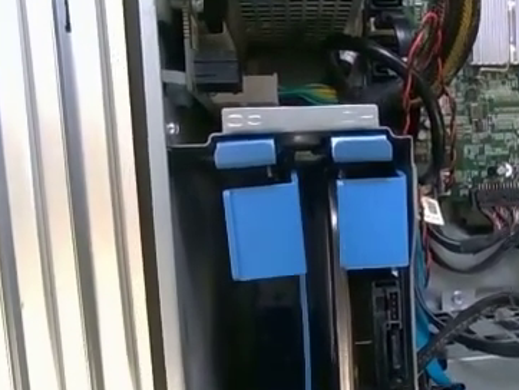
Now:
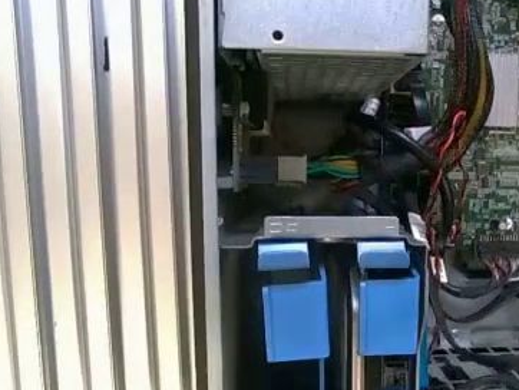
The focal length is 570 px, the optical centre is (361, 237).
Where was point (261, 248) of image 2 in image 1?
[219, 145]
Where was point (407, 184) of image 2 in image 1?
[393, 114]
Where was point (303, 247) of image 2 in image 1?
[268, 142]
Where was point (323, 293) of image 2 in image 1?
[295, 197]
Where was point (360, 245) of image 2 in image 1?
[335, 140]
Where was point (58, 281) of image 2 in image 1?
[23, 255]
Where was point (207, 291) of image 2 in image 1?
[155, 188]
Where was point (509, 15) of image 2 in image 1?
out of view
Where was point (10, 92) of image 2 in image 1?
out of view
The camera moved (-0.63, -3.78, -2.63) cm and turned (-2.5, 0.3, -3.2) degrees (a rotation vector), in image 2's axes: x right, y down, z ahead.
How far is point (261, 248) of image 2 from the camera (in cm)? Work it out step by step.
In image 1: (219, 145)
Lens distortion: small
Corrected for the turn = (219, 145) rotated by (2.5, -0.3, 3.2) degrees = (221, 111)
Shift in y = 111 − 248 = -137 px
Pixels from centre = 111 − 237 = -126 px
Depth = (focal length × move down − pixels from centre × move ahead) ÷ shift = (570 × (-3.78) − (-126) × (-2.63)) ÷ (-137) = (-2154.6 − 331.38) ÷ (-137) = -2485.98 ÷ (-137) = 18.1 cm
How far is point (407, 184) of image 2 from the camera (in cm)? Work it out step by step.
In image 1: (393, 114)
Lens distortion: small
Corrected for the turn = (393, 114) rotated by (2.5, -0.3, 3.2) degrees = (398, 90)
Shift in y = 90 − 184 = -94 px
Pixels from centre = 90 − 237 = -147 px
Depth = (focal length × move down − pixels from centre × move ahead) ÷ shift = (570 × (-3.78) − (-147) × (-2.63)) ÷ (-94) = (-2154.6 − 386.61) ÷ (-94) = -2541.21 ÷ (-94) = 27.0 cm
